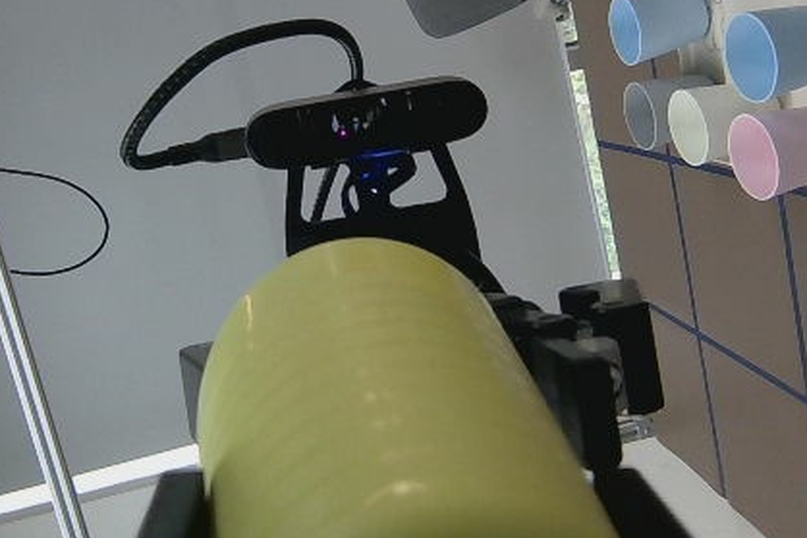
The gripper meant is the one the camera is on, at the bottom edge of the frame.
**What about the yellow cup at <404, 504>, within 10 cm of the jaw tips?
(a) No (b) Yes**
(b) Yes

